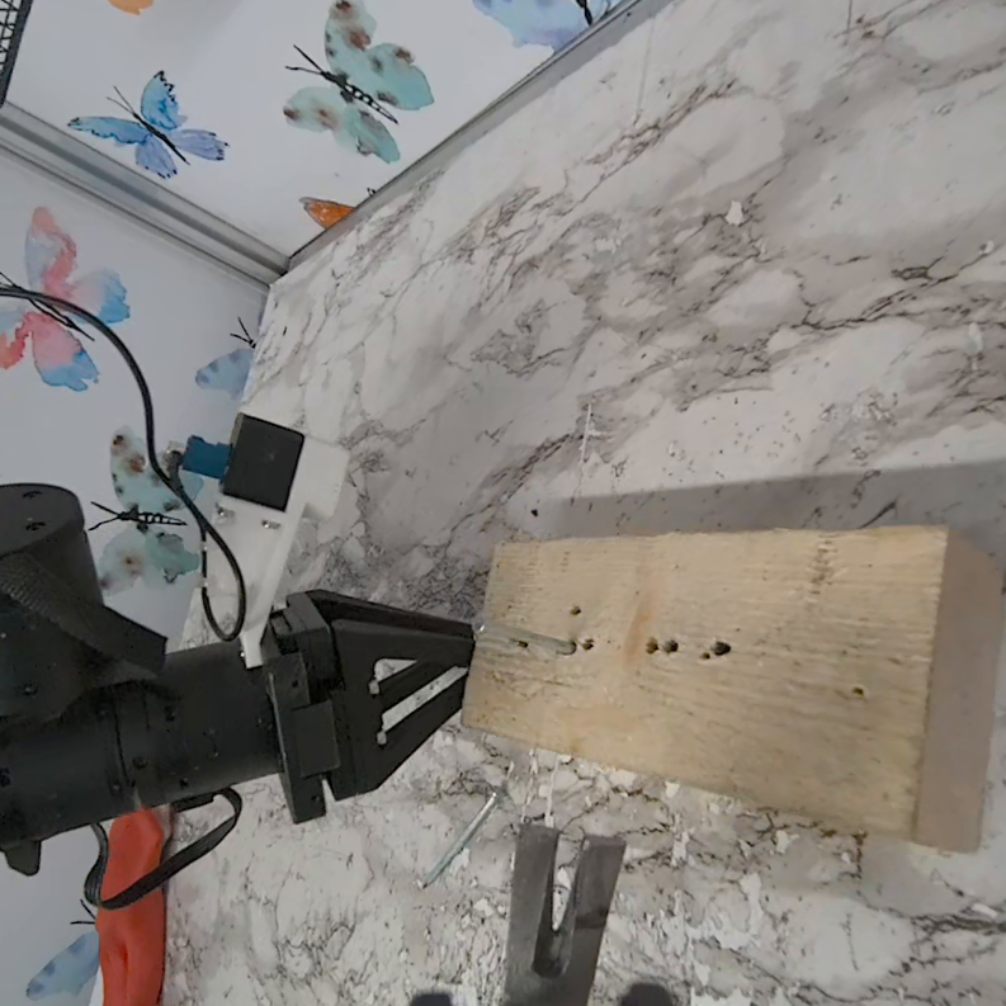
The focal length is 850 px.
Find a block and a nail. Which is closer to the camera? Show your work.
Block: at (741, 681), depth ~ 25.8 cm
Nail: at (529, 641), depth ~ 33.9 cm
Comparison: 25.8 < 33.9
Answer: block
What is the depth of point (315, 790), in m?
0.330
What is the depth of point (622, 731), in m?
0.289
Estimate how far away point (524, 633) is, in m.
0.344
